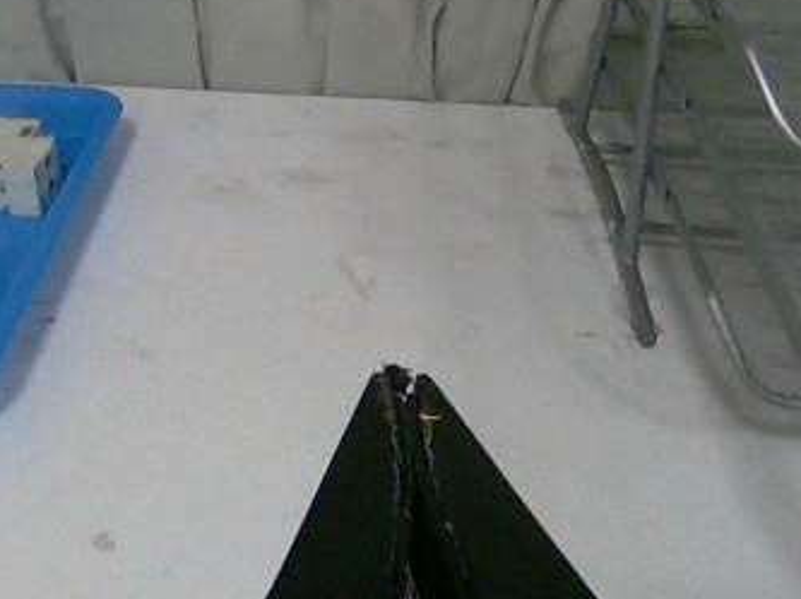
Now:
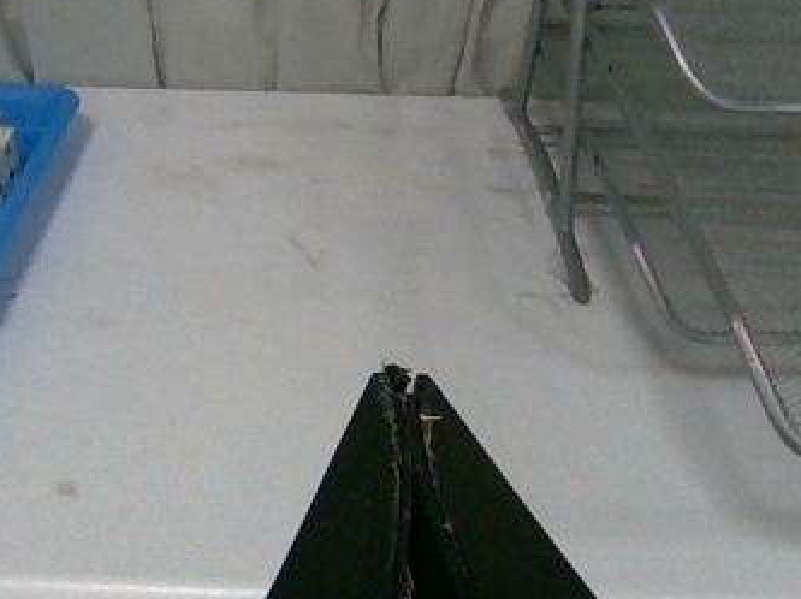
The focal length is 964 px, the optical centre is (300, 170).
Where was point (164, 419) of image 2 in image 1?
[206, 465]
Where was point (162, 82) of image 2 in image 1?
[207, 85]
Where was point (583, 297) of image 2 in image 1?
[648, 340]
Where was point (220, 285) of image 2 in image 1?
[265, 314]
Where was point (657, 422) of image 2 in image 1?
[729, 486]
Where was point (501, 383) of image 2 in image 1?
[561, 436]
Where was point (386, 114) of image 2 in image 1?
[439, 124]
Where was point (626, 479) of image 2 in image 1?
[695, 552]
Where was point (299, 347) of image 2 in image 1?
[347, 387]
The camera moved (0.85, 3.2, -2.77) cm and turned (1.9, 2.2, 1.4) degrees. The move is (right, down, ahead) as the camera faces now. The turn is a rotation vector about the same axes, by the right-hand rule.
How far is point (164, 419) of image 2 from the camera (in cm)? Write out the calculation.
Match in image 1: (206, 465)
Lens distortion: small
With the camera's turn undone = (206, 465) rotated by (-1.9, -2.2, -1.4) degrees = (175, 504)
Disparity in y = 504 − 419 = 85 px
Pixels from centre = 504 − 170 = 334 px
Depth = (focal length × move down − pixels from centre × move ahead) / disparity = (964 × 3.2 − 334 × (-2.77)) / 85 = (3084.8 − (-925.18)) / 85 = 4009.98 / 85 = 47.2 cm
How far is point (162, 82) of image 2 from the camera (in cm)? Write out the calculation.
Match in image 1: (207, 85)
Lens distortion: small
With the camera's turn undone = (207, 85) rotated by (-1.9, -2.2, -1.4) degrees = (168, 120)
Disparity in y = 120 − 82 = 38 px
Pixels from centre = 120 − 170 = -50 px
Depth = (focal length × move down − pixels from centre × move ahead) / disparity = (964 × 3.2 − (-50) × (-2.77)) / 38 = (3084.8 − 138.5) / 38 = 2946.3 / 38 = 77.5 cm
